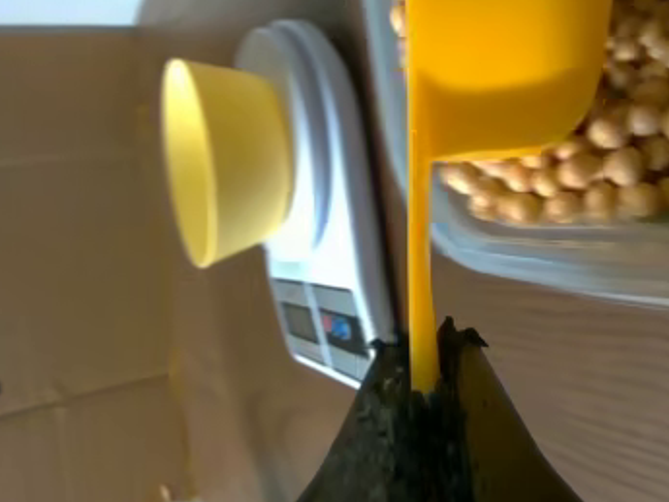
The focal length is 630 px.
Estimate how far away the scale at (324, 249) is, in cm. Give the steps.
True size ≈ 21.3 cm
Edges: (289, 22), (345, 382)
Size in pixels = sqrt((345 - 289)^2 + (382 - 22)^2) = 364 px
Distance from the camera = focal length * true size / size in pixels = 630 * 21.3 / 364 = 36.9 cm
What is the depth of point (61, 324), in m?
1.008
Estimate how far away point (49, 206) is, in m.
1.018
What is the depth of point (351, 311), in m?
0.339
